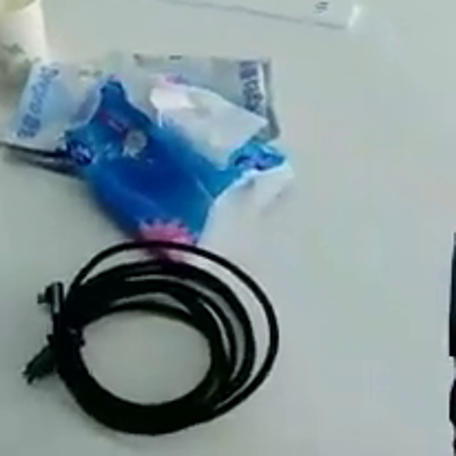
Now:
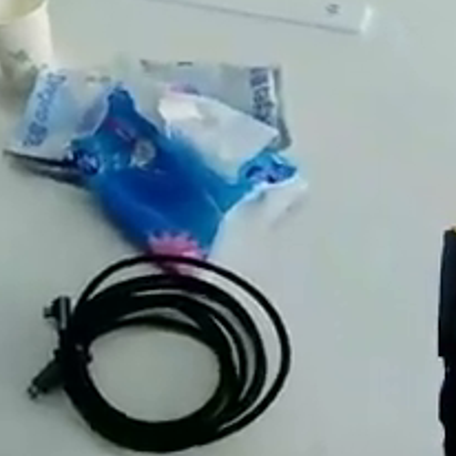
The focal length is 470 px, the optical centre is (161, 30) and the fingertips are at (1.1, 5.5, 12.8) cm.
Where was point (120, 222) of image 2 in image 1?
[113, 210]
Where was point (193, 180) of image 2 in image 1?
[184, 167]
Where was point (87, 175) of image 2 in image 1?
[80, 166]
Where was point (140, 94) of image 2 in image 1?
[132, 85]
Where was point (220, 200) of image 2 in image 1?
[210, 185]
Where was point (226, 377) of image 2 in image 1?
[217, 360]
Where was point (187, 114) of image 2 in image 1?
[178, 103]
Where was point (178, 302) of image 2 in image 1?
[169, 287]
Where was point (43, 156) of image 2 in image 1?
[36, 147]
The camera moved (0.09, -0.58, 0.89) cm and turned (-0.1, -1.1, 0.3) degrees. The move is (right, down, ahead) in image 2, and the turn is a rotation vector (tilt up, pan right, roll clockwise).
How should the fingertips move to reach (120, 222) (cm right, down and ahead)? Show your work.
Match in image 1: (113, 210)
Lens distortion: too large to triangulate
Depth by eye ≈ 29.6 cm
Right of the camera ≈ -2.7 cm
Down from the camera ≈ 12.9 cm
From the fingertips = (right, down, depth) - fingertips = (-2.7, 12.9, 29.6) - (1.1, 5.5, 12.8) = (-3.8, 7.4, 16.8) cm
Would the fingertips close on that exact spot? no
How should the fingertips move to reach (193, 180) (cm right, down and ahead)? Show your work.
Match in image 1: (184, 167)
Lens distortion: too large to triangulate
Depth by eye ≈ 27.0 cm
Right of the camera ≈ 1.9 cm
Down from the camera ≈ 9.0 cm
From the fingertips = (right, down, depth) - fingertips = (1.9, 9.0, 27.0) - (1.1, 5.5, 12.8) = (0.8, 3.5, 14.2) cm
Would the fingertips close on that exact spot? no
